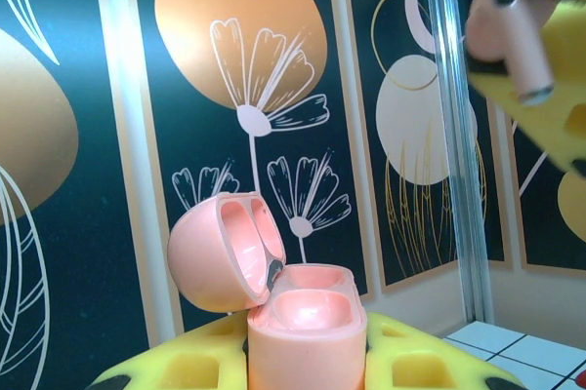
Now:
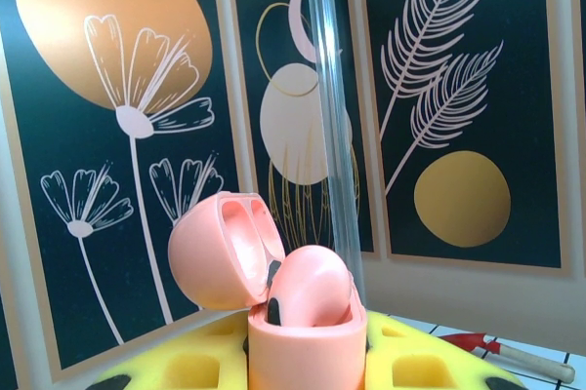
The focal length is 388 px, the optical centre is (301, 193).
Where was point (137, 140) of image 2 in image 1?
[256, 138]
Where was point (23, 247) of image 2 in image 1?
[157, 239]
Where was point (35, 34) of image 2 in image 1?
[169, 42]
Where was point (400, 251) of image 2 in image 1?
[540, 261]
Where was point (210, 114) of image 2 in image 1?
[325, 111]
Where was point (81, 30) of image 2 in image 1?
[207, 35]
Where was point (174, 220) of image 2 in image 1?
[289, 219]
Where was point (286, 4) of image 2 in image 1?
out of view
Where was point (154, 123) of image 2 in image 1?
[272, 121]
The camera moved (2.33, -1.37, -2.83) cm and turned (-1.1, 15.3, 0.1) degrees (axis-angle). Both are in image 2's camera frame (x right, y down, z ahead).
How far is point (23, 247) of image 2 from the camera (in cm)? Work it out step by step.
Match in image 1: (157, 239)
Lens distortion: small
With the camera's turn undone = (157, 239) rotated by (1.1, -15.3, -0.1) degrees = (23, 238)
Disparity in y = 238 - 247 = -9 px, too small to triangulate
Depth ≈ 43.8 cm
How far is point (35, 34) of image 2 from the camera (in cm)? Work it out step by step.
Match in image 1: (169, 42)
Lens distortion: small
With the camera's turn undone = (169, 42) rotated by (1.1, -15.3, -0.1) degrees = (36, 11)
Disparity in y = 11 - 34 = -23 px
Pixels from centre = 11 - 193 = -182 px
Depth = (focal length × move down - pixels from centre × move ahead) / disparity = (388 × (-1.37) - (-182) × (-2.83)) / (-23) = (-531.56 - 515.06) / (-23) = -1046.62 / (-23) = 45.5 cm
